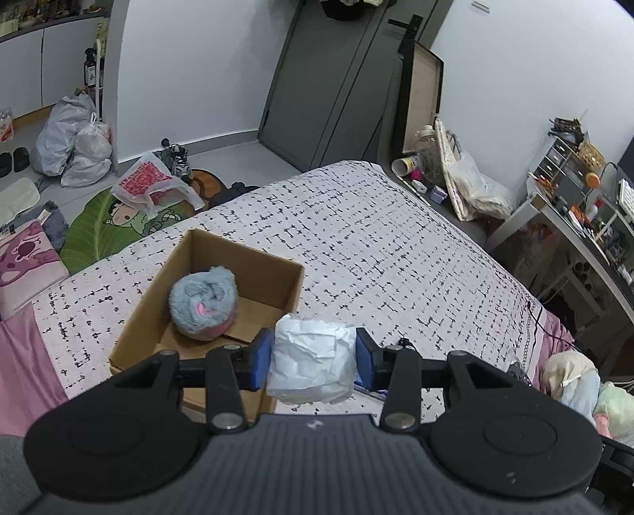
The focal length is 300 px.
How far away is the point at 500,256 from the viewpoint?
0.944 metres

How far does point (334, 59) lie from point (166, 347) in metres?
1.456

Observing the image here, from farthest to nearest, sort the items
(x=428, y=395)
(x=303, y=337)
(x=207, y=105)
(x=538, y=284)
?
(x=207, y=105), (x=538, y=284), (x=428, y=395), (x=303, y=337)

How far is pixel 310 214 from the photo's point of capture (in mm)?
580

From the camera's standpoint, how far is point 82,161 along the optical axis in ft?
3.121

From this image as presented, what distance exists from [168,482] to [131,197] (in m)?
1.213

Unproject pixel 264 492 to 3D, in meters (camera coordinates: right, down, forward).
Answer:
(-0.009, 0.040, 0.040)

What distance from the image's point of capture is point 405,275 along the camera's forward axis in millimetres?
542

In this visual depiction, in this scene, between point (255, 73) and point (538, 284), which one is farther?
point (255, 73)

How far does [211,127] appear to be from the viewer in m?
1.411

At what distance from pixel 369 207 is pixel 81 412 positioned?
669 mm

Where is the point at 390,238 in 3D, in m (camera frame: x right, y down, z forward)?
(0.163, -0.056, 0.615)

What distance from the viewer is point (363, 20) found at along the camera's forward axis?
101.1 cm

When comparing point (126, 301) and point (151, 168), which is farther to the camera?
point (151, 168)

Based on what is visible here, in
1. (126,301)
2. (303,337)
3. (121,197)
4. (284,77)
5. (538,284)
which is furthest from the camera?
(284,77)

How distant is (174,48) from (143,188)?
636mm

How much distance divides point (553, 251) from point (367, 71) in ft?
3.649

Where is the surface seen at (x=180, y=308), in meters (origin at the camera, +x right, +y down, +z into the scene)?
(-0.146, 0.048, 0.299)

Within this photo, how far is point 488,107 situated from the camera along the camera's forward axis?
2.951ft

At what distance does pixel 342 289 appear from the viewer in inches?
18.63

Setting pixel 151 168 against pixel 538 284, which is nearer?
pixel 538 284

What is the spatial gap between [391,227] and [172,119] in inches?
46.64

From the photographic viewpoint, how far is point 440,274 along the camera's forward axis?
0.586 m
